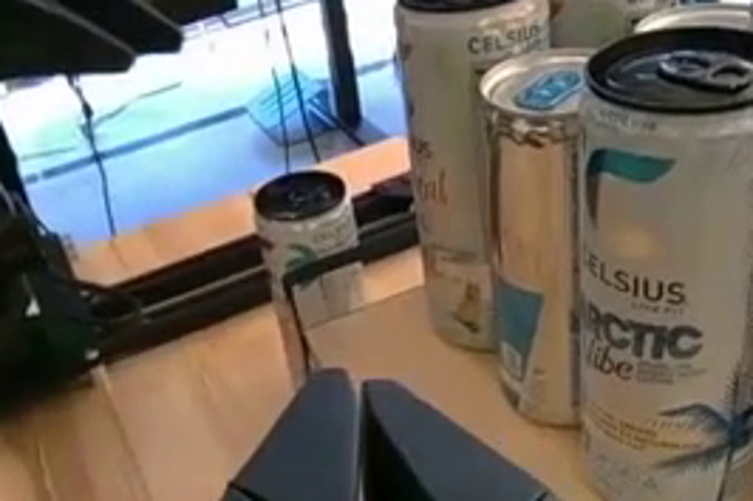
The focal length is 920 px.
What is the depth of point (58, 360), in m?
0.666
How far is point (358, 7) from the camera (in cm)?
333.5
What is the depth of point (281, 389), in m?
0.630
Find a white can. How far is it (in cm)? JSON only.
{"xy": [689, 111], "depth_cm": 22.8}
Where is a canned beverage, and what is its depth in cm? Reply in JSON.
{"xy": [533, 86], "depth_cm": 30.5}
